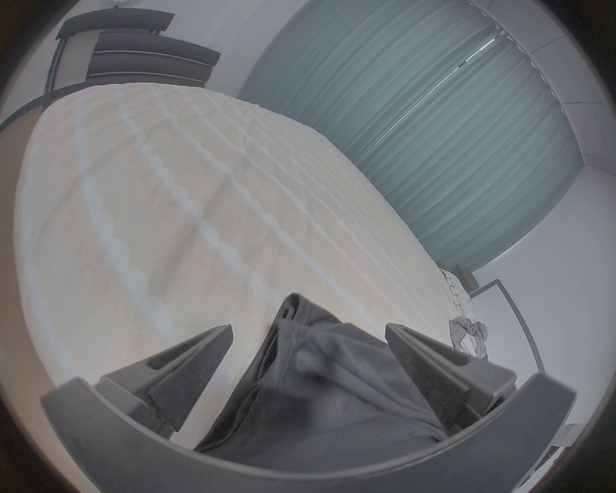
Question: Which is further off, point <427, 310> or point <237, 218>?
Answer: point <427, 310>

Question: Could you check if point <394, 287> is closer to the camera than 60 cm? Reply YES or NO.
Answer: YES

Question: Estimate the camera's range to point <431, 297>.
Answer: 54.9 cm

Question: Report the depth value at point <393, 248>.
Answer: 51.5 cm

Question: From point <394, 287>, how far is point <393, 248>?
Answer: 21.0 cm

Question: Point <393, 220>: less than 60 cm from camera? Reply YES or NO.
Answer: NO

Question: how far point <237, 218> from point <431, 297>
Answer: 71.5 cm

Question: Estimate how far from the lens point <389, 118> is.
Answer: 115.9 cm

